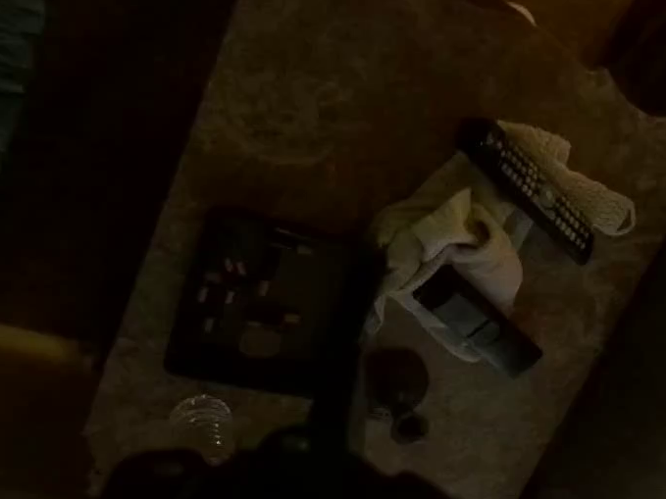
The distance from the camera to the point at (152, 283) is 0.71 m.
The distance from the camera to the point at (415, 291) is 0.72 m.
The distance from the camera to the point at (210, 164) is 0.68 m.
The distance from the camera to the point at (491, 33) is 0.68 m.
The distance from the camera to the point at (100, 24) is 1.13 m.
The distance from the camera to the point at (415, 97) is 0.69 m.
